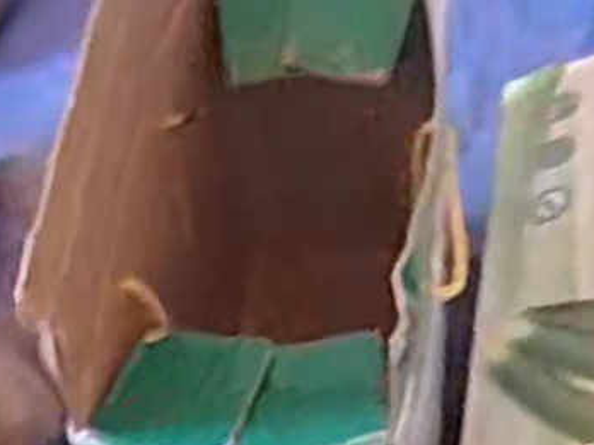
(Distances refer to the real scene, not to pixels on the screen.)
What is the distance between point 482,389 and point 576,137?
18.7 cm

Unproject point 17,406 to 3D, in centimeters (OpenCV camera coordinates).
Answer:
(-17.2, 11.4, 84.4)

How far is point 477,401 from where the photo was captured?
72.3 centimetres

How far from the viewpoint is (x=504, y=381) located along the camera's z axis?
723mm

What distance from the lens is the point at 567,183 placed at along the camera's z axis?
0.802 m

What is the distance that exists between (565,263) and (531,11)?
0.434 meters

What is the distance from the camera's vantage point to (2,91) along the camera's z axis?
1.119 meters

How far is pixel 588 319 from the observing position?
0.719m

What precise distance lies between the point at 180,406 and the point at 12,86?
0.585 meters

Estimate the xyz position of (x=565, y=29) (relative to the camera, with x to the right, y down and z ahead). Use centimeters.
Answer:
(22.1, -15.9, 109.9)

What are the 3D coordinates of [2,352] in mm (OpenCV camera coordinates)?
(-185, 82, 865)

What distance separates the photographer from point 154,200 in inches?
29.62

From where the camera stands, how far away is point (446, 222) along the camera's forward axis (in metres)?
0.638

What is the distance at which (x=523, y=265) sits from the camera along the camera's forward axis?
769 mm

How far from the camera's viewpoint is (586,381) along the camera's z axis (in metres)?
0.693
